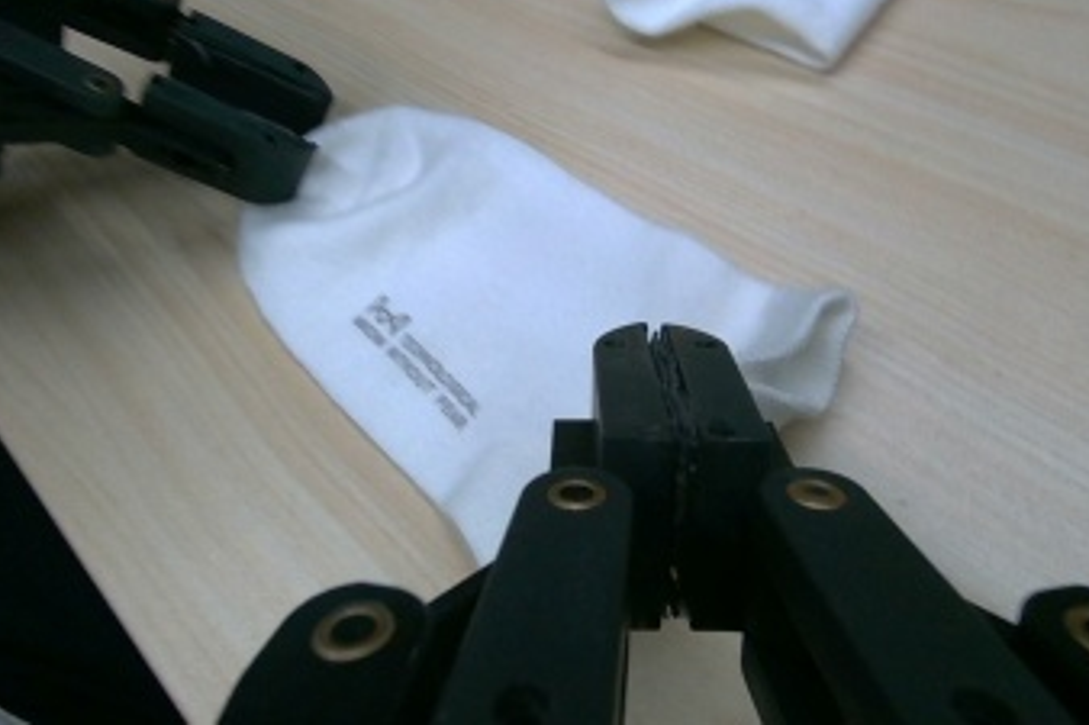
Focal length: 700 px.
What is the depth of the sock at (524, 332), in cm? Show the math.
Physical size ≈ 8.6 cm
Edge pixels: (442, 510), (591, 191)
Apparent size = sqrt((591 - 442)^2 + (510 - 191)^2) = 352 px
Depth = focal length * physical size / apparent size = 700 * 8.6 / 352 = 17.1 cm
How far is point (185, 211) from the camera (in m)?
0.207
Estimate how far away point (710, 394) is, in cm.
8.0
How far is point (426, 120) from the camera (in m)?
0.203
